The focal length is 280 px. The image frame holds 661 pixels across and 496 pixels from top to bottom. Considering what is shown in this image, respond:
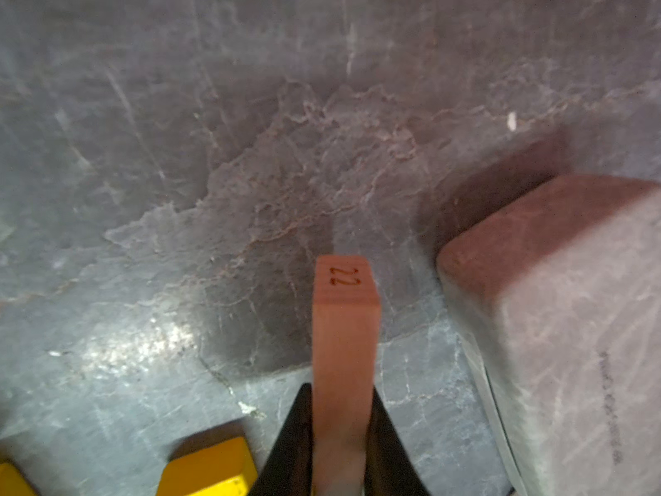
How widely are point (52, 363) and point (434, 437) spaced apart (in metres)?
0.160

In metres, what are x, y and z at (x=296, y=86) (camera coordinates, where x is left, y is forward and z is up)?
(0.010, 0.083, 0.045)

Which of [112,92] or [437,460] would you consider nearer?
[112,92]

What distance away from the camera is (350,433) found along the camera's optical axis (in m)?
0.073

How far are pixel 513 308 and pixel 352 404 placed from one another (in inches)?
2.08

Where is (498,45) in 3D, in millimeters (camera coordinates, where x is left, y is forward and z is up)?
(-57, 93, 64)

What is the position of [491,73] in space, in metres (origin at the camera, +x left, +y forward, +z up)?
(-0.056, 0.095, 0.056)

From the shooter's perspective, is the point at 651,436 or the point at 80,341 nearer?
the point at 80,341

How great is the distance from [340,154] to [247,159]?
0.097ft

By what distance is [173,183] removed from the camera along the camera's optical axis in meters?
0.083

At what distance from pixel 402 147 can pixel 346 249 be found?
0.126 ft

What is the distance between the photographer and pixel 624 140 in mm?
116

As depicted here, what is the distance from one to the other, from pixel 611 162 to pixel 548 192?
0.154ft

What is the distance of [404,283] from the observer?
11.1 cm

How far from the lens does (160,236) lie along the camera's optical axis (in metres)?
0.086

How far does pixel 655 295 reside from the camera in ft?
0.300

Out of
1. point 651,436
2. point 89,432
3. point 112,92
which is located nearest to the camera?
point 112,92

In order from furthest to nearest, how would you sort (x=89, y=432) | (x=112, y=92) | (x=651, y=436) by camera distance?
1. (x=651, y=436)
2. (x=89, y=432)
3. (x=112, y=92)

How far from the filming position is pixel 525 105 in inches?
3.98

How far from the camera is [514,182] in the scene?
0.109 m

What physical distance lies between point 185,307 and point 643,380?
0.553ft

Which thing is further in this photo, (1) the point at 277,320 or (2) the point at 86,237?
(1) the point at 277,320

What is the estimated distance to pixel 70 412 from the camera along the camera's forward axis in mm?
95
